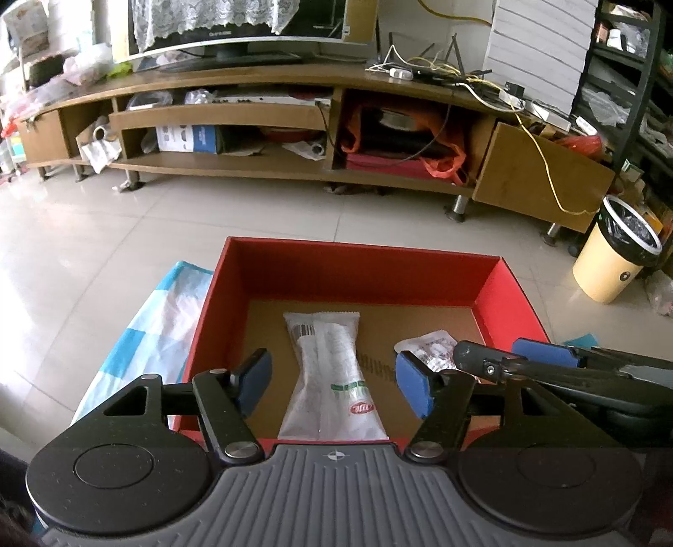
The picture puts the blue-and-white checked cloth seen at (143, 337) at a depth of 0.260 m.
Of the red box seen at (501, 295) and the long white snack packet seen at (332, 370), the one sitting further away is the red box.
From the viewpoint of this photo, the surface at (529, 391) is 0.080 m away.
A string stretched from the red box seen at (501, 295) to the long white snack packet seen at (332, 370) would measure 0.193 m.
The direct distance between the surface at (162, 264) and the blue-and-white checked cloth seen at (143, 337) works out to 0.506 m.
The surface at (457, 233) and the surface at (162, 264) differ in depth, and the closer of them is the surface at (162, 264).
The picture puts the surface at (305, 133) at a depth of 0.898 m.
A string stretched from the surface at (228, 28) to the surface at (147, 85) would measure 0.297 m.
